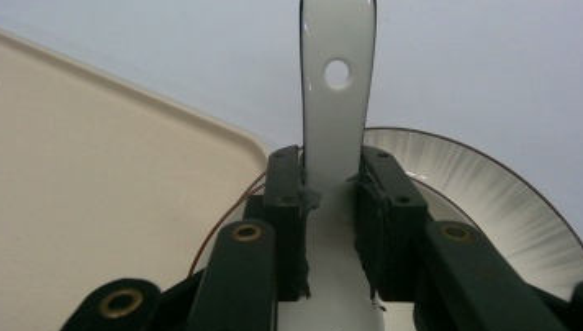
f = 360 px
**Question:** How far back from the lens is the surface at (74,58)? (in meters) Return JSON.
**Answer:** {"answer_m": 0.289}

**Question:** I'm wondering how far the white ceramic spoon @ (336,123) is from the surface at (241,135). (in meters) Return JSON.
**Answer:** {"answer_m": 0.148}

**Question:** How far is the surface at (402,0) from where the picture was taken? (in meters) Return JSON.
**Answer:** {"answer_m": 0.292}

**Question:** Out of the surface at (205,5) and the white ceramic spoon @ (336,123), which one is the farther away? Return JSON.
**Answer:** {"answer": "surface at (205,5)"}

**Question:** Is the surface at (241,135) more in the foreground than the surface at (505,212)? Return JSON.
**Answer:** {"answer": false}

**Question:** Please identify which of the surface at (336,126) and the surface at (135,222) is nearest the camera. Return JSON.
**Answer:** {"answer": "surface at (336,126)"}

